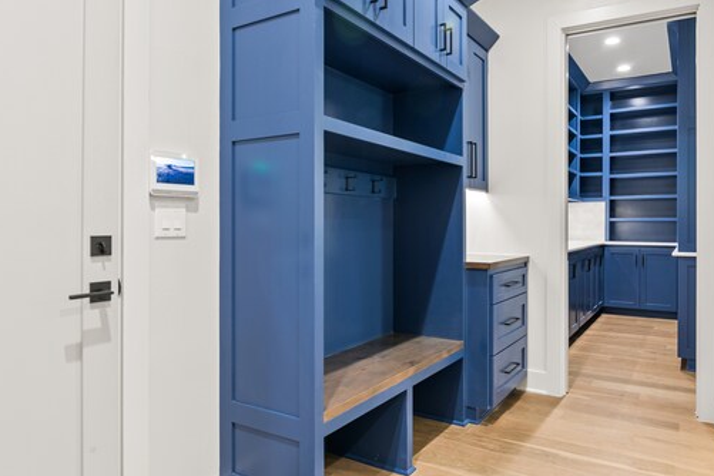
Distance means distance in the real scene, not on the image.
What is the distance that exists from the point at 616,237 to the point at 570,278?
257 centimetres

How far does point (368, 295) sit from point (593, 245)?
12.1 ft

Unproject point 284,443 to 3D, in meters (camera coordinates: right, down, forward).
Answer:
(-0.25, 0.73, 1.82)

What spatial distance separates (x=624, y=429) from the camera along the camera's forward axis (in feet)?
8.76

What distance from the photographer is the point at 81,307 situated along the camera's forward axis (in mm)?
1596

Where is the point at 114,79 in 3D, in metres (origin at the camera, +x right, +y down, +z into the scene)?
(-0.78, -0.52, 1.63)

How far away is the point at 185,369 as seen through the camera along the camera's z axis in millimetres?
1874

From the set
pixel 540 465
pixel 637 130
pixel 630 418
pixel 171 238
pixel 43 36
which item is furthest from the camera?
pixel 637 130

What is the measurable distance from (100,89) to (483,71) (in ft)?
8.29

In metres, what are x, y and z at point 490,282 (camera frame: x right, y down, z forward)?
(0.76, 0.25, 2.76)

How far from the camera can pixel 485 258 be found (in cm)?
300

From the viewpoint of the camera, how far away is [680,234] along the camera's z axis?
161 inches

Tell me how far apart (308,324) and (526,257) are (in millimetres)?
1981

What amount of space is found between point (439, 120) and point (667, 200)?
492cm

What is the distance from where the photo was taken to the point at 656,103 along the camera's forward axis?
6199mm

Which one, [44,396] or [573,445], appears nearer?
[44,396]

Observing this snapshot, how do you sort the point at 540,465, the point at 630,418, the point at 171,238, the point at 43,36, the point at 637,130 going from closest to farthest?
1. the point at 43,36
2. the point at 171,238
3. the point at 540,465
4. the point at 630,418
5. the point at 637,130

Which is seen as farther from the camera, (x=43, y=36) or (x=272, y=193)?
(x=272, y=193)

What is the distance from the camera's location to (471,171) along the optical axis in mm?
3142

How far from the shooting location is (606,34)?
4707 millimetres

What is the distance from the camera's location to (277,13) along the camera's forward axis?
1758 mm

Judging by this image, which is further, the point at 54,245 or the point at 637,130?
the point at 637,130

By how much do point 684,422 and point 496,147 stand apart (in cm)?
202
